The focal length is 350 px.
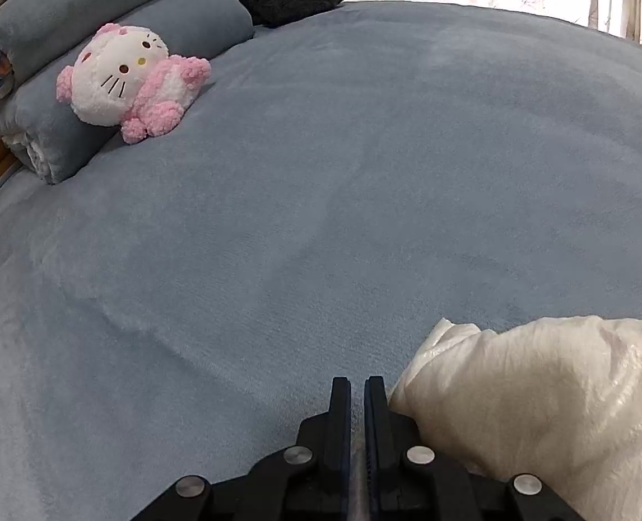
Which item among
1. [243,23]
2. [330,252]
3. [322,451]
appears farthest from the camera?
[243,23]

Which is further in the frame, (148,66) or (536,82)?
(148,66)

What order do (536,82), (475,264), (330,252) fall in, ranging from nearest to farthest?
1. (475,264)
2. (330,252)
3. (536,82)

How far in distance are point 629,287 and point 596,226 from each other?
5.1cm

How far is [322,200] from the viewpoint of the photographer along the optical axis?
243mm

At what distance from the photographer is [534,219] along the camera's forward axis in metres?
0.193

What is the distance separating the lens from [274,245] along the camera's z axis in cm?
22.6

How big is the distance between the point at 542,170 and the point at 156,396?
0.305 metres

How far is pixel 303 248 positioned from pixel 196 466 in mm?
142

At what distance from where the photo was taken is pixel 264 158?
0.299 m

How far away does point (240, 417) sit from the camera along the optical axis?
155 millimetres

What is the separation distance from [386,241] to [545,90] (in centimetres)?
29.7

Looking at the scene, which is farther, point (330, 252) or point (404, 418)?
point (330, 252)

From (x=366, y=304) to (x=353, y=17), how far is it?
74.7cm

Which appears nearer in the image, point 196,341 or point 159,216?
point 196,341

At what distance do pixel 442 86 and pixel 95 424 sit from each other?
0.432 m

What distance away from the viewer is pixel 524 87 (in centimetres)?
30.7

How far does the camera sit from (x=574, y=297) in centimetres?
15.2

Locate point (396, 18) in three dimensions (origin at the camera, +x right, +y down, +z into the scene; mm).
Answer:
(142, -517, 586)

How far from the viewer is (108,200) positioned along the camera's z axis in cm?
34.4

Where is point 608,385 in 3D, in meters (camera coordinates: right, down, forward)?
(0.073, 0.030, 0.061)

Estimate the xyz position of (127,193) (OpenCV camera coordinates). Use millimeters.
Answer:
(-215, -79, 337)

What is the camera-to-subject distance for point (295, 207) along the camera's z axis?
0.805ft
